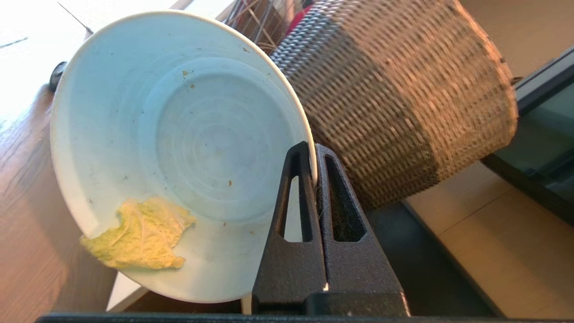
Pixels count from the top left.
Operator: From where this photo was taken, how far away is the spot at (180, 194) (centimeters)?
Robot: About 18.8 cm
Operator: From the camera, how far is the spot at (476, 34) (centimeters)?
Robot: About 37.5 cm
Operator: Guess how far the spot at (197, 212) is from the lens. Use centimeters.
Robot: About 18.9 cm
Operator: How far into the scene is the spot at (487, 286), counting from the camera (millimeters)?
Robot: About 547 mm
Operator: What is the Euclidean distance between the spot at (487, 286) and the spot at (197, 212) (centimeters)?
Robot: About 60.7 cm
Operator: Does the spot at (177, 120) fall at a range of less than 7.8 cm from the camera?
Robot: No
